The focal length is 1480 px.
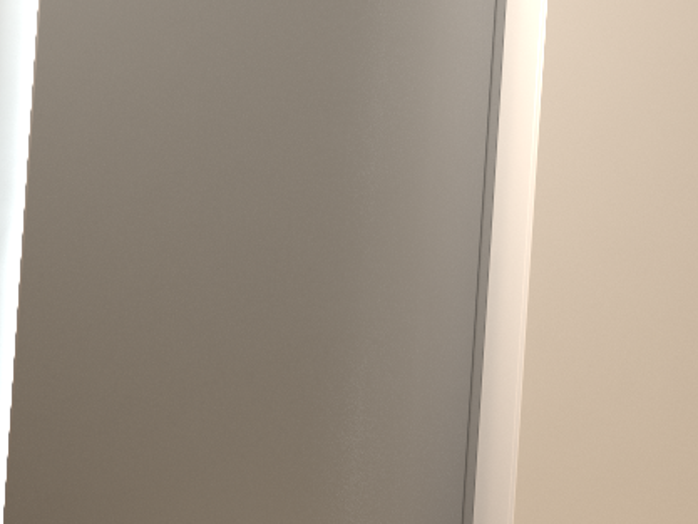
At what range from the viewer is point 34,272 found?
2.30m

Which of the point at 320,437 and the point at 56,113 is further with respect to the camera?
the point at 320,437

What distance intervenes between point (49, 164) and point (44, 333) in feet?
0.87

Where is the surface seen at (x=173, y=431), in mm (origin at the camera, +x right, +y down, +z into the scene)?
(-284, 272, 2394)

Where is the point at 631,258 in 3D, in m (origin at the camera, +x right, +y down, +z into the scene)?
(0.44, -0.01, 2.38)

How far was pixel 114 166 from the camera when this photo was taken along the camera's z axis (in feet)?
7.67

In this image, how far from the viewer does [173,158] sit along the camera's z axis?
2.37 metres

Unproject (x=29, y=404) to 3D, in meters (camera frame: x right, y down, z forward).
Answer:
(-0.50, 0.22, 2.31)

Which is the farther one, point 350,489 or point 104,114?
point 350,489

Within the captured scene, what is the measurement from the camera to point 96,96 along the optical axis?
2320mm

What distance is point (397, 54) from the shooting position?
2.49 m

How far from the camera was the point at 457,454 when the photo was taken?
8.43 ft

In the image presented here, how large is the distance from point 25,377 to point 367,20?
0.81 meters

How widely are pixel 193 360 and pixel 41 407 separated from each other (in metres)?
0.26

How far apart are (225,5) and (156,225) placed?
0.37m

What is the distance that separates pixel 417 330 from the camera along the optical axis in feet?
8.31

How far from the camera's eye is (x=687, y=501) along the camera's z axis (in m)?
2.41

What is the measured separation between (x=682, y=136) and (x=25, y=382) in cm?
110

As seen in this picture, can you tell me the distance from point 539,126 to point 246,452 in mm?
706

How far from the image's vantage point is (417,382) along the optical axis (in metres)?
2.54
